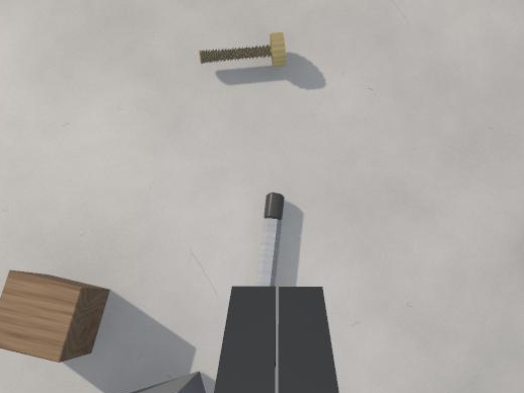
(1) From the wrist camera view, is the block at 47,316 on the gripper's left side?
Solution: yep
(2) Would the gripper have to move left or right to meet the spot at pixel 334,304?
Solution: right
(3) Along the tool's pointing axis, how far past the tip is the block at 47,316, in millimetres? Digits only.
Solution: 40
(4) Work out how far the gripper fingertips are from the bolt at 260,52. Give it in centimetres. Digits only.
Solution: 14
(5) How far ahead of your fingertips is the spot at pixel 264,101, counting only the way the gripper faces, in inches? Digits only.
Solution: 5
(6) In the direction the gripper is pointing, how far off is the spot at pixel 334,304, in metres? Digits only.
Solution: 0.07
